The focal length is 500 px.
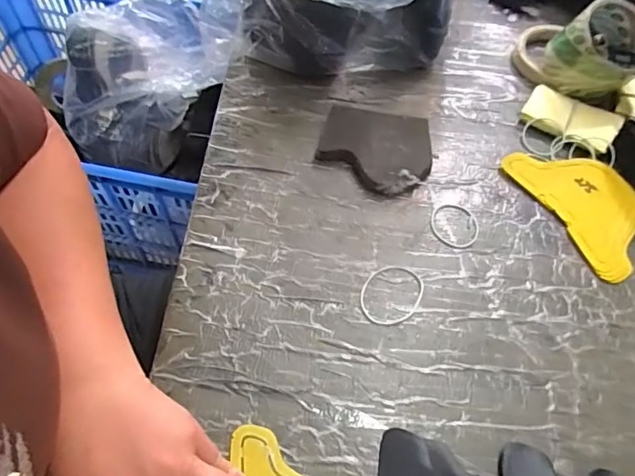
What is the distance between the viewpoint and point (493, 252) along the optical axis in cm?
45.4

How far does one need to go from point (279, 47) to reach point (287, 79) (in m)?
0.034

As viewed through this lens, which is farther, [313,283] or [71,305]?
[313,283]

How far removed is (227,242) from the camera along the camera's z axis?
17.19 inches

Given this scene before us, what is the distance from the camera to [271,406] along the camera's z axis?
37.0cm

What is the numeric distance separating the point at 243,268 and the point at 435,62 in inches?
13.24

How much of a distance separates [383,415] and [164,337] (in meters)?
0.177

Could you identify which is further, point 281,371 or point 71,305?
point 281,371

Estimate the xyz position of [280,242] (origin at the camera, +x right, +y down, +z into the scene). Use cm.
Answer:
(-3.3, 0.4, 44.3)

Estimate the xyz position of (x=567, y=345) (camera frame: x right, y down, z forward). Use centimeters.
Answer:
(20.4, 8.8, 41.1)

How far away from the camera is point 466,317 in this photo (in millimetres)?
418

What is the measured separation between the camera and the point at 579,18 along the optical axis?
0.516m

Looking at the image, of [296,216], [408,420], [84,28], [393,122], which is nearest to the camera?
[408,420]

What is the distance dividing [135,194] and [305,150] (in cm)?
35.8

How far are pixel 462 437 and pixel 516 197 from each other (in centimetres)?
23.5

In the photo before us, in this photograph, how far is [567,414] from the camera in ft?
1.253

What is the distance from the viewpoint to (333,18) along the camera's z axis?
0.486 meters

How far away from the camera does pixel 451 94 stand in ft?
1.815

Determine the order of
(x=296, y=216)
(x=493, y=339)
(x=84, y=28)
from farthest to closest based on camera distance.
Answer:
(x=84, y=28), (x=296, y=216), (x=493, y=339)

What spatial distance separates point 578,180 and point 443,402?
26.6 cm

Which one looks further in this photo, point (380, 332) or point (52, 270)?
point (380, 332)

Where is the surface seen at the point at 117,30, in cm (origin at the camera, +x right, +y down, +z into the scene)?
(-32.4, -33.7, 81.7)

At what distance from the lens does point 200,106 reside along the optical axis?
0.915m
